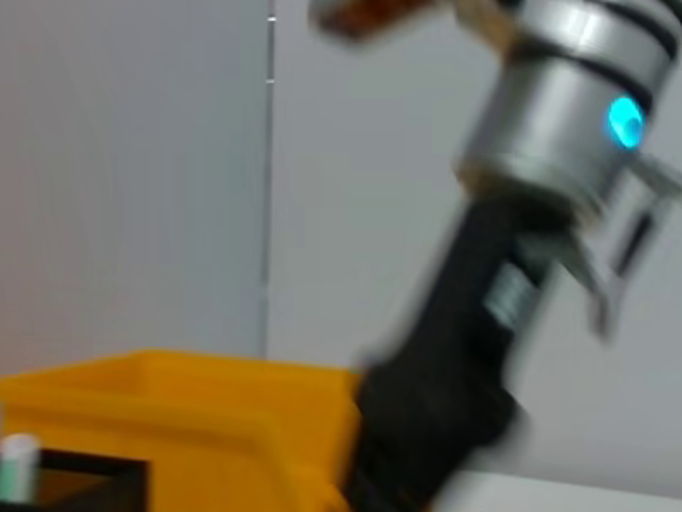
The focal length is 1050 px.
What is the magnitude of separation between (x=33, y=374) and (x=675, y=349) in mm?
500

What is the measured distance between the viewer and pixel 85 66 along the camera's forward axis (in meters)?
0.722

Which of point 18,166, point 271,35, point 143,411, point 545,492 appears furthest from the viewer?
point 271,35

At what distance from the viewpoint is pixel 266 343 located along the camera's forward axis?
3.170 feet

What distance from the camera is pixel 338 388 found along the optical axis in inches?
24.65

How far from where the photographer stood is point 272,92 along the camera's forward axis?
37.47 inches

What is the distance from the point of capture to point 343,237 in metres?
0.935

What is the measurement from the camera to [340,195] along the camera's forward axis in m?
0.934

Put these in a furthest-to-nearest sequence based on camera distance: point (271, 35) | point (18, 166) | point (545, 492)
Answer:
point (271, 35)
point (545, 492)
point (18, 166)

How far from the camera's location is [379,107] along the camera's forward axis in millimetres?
918

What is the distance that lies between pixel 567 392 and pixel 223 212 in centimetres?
32.4

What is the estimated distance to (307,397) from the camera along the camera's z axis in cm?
63.5

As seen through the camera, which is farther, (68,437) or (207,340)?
(207,340)

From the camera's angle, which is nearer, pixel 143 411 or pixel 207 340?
pixel 143 411

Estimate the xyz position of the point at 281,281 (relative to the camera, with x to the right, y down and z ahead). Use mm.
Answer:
(-54, 24, 957)

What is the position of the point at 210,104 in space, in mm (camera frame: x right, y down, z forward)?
(-107, -125, 865)

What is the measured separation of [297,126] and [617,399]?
0.363m

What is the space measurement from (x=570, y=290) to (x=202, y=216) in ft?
1.012

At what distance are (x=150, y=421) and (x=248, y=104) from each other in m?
0.449

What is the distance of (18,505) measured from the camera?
0.394 metres

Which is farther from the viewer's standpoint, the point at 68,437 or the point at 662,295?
the point at 662,295

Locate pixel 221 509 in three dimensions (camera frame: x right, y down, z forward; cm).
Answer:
(-5.8, 12.3, 51.2)

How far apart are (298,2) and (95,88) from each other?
10.56 inches
